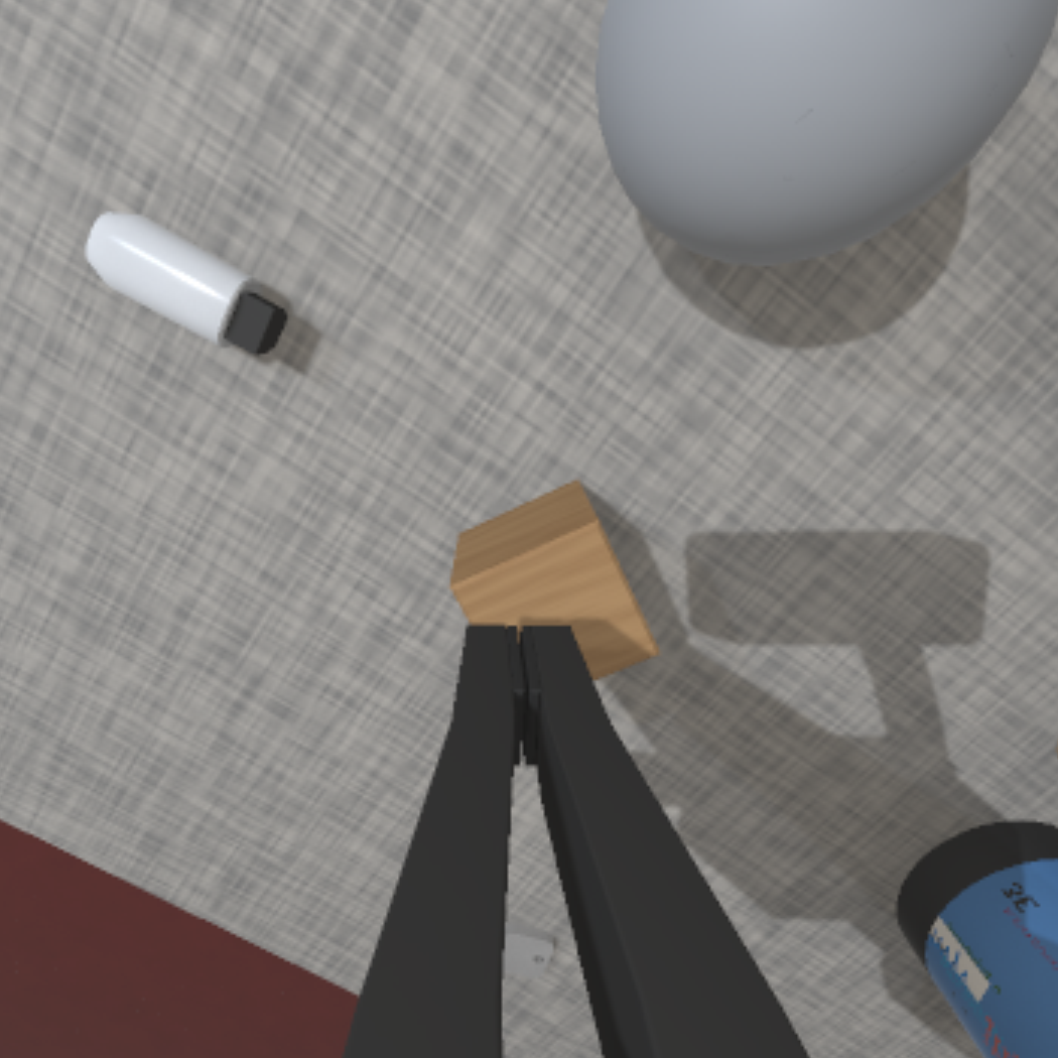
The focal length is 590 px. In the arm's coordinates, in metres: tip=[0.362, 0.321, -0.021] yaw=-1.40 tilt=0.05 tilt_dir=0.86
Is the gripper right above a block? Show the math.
Block: at (554, 578)
Spot straight below the gripper: (513, 610)
Error right in the image ≈ 0.009 m
Error up in the image ≈ 0.009 m
Image right, in the arm's axes = (cos(yaw), sin(yaw)) = (cos(-1.40), sin(-1.40)) = (0.170, -0.985)
Image up, in the arm's axes = (-sin(yaw), cos(yaw)) = (0.985, 0.170)
Move = error right · image right + error up · image up = 0.009 · (0.170, -0.985) + 0.009 · (0.985, 0.170) = (0.010, -0.007) m
New position = tip + move = (0.362, 0.321) + (0.010, -0.007) = (0.372, 0.314) m
Distance to move = √(0.010² + (-0.007)²) = 0.012 m
Lined up (within 0.02 m)? 0.012 < 0.02, so yes
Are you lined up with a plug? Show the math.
Plug: at (182, 282)
Spot straight below the gripper: (513, 610)
Error right in the image ≈ -0.080 m
Error up in the image ≈ 0.072 m
Image right, in the arm's axes = (cos(yaw), sin(yaw)) = (cos(-1.40), sin(-1.40)) = (0.170, -0.985)
Image up, in the arm's axes = (-sin(yaw), cos(yaw)) = (0.985, 0.170)
Move = error right · image right + error up · image up = -0.080 · (0.170, -0.985) + 0.072 · (0.985, 0.170) = (0.057, 0.091) m
New position = tip + move = (0.362, 0.321) + (0.057, 0.091) = (0.419, 0.412) m
Distance to move = √(0.057² + 0.091²) = 0.107 m
Lined up (within 0.02 m)? 0.107 ≥ 0.02, so no
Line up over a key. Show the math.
Key: at (527, 950)
Spot straight below the gripper: (513, 610)
Error right in the image ≈ 0.012 m
Error up in the image ≈ -0.156 m
Image right, in the arm's axes = (cos(yaw), sin(yaw)) = (cos(-1.40), sin(-1.40)) = (0.170, -0.985)
Image up, in the arm's axes = (-sin(yaw), cos(yaw)) = (0.985, 0.170)
Move = error right · image right + error up · image up = 0.012 · (0.170, -0.985) + (-0.156) · (0.985, 0.170) = (-0.152, -0.038) m
New position = tip + move = (0.362, 0.321) + (-0.152, -0.038) = (0.210, 0.283) m
Distance to move = √((-0.152)² + (-0.038)²) = 0.157 m
Already lined up (within 0.02 m)? 0.157 ≥ 0.02, so no
